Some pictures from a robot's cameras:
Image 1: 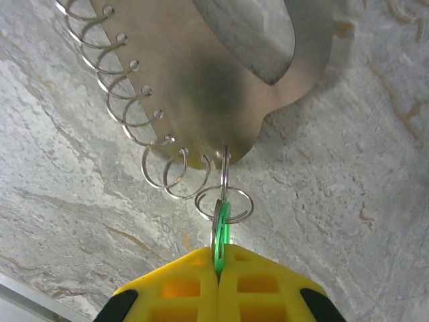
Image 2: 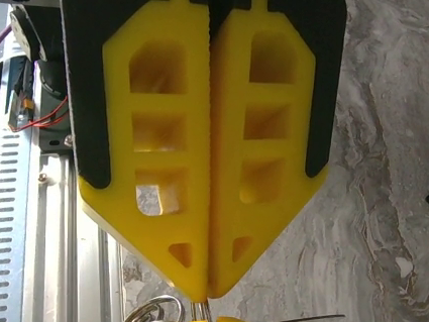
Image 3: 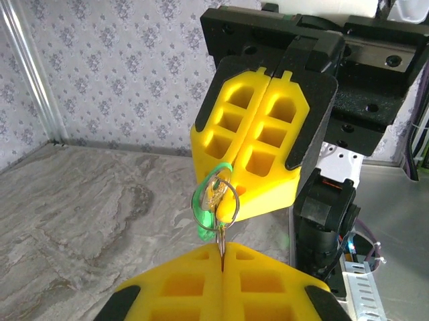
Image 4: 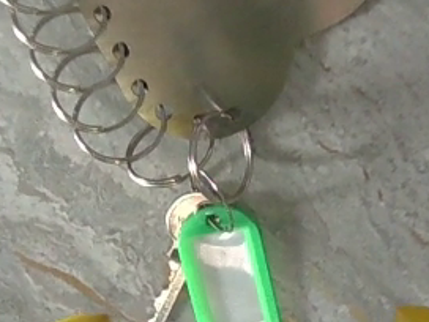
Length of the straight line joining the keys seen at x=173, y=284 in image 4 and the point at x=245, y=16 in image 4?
2.9 inches or so.
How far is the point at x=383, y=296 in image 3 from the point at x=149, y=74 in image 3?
I get 26.9 inches.
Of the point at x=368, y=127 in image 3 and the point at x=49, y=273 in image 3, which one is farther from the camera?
The point at x=49, y=273 in image 3, I'd say.
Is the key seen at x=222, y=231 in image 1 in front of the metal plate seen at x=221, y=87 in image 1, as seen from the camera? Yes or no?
Yes.
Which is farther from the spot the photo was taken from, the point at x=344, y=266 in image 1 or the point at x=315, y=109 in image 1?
The point at x=344, y=266 in image 1 is more distant.
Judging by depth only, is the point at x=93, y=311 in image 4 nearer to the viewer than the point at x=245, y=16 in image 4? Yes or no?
No.
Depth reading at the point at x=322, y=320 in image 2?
The point at x=322, y=320 in image 2 sits about 14.6 inches away.
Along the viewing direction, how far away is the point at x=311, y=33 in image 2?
3.3 inches or so.
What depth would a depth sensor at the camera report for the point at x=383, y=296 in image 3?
Roughly 15.2 inches from the viewpoint.
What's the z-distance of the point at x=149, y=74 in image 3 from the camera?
I'd say 27.6 inches.
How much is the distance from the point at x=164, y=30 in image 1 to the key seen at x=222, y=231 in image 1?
Looks like 3.0 inches.
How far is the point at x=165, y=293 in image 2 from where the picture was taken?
Approximately 14.3 inches.
